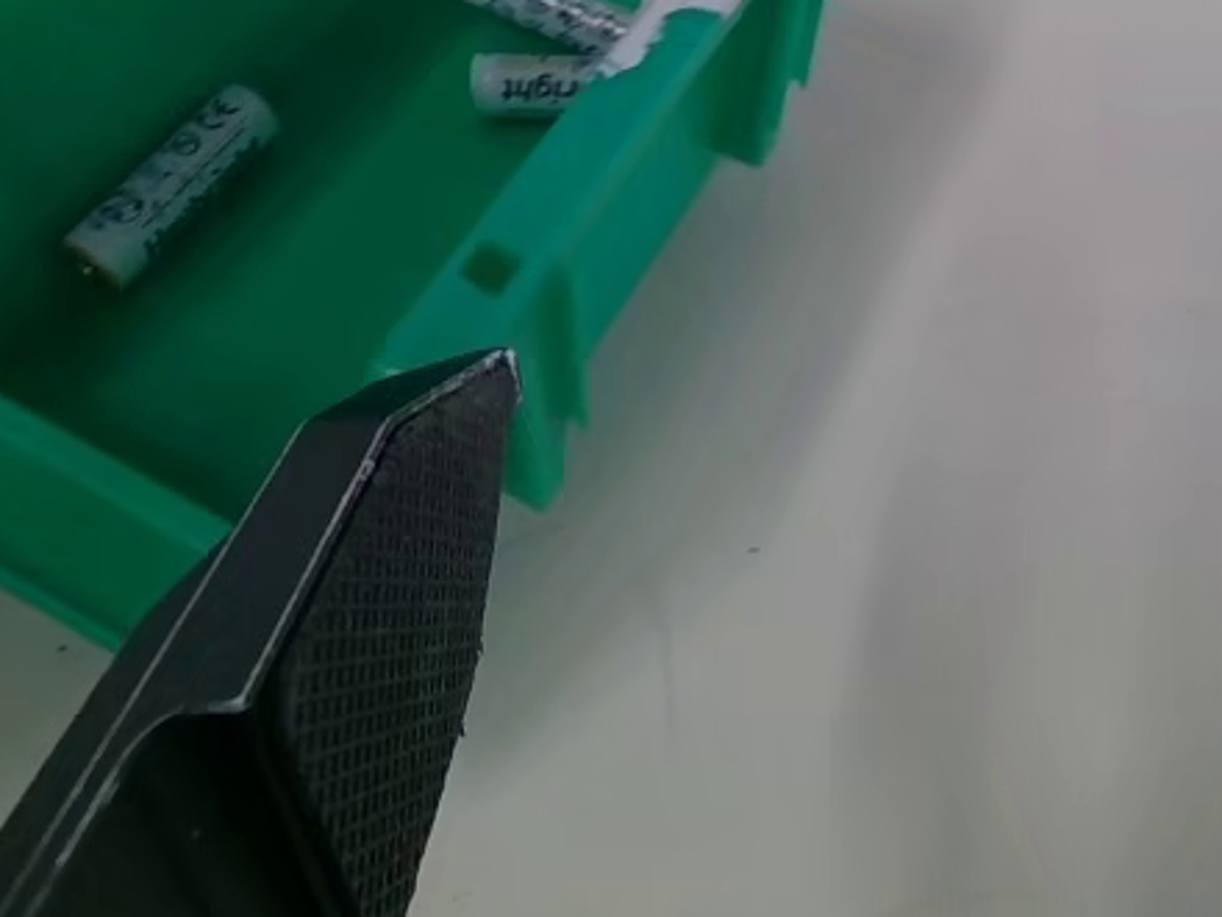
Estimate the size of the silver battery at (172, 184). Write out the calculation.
True size ≈ 5.0 cm
Edge pixels: (87, 270), (260, 98)
Size in the image = √((260 - 87)² + (270 - 98)²) = 244 px
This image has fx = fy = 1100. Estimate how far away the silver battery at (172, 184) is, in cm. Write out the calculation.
Distance from the camera = focal length × true size / size in the image = 1100 × 5.0 / 244 = 22.5 cm
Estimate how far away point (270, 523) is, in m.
0.067
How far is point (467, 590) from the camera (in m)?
0.085
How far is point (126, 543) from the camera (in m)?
0.141
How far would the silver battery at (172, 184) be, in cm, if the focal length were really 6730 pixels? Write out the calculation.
Distance from the camera = focal length × true size / size in the image = 6730 × 5.0 / 244 = 137.9 cm
